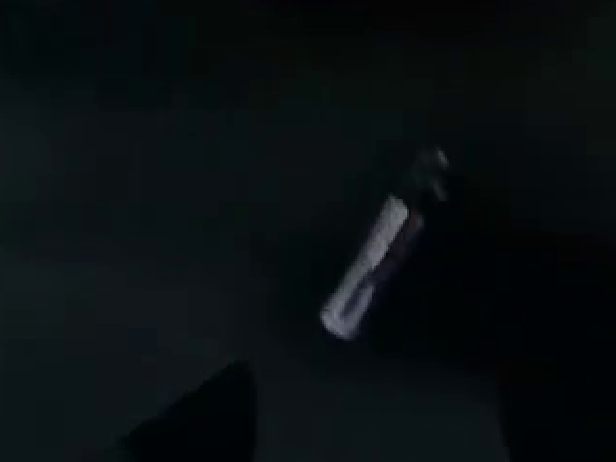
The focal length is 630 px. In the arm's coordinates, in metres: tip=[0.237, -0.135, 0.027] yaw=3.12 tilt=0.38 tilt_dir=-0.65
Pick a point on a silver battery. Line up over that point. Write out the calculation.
Silver battery: at (379, 271)
Where the gripper would land: (410, 334)
Error right in the picture ≈ -0.007 m
Error up in the picture ≈ 0.015 m
Picture right, in the arm's axes = (cos(yaw), sin(yaw)) = (cos(3.12), sin(3.12)) = (-1.000, 0.022)
Picture up, in the arm's axes = (-sin(yaw), cos(yaw)) = (-0.022, -1.000)
Move = error right × picture right + error up × picture up = -0.007 × (-1.000, 0.022) + 0.015 × (-0.022, -1.000) = (0.007, -0.015) m
New position = tip + move = (0.237, -0.135) + (0.007, -0.015) = (0.244, -0.150) m
Distance to move = √(0.007² + (-0.015)²) = 0.017 m
Already lined up (within 0.02 m)? 0.017 < 0.02, so yes
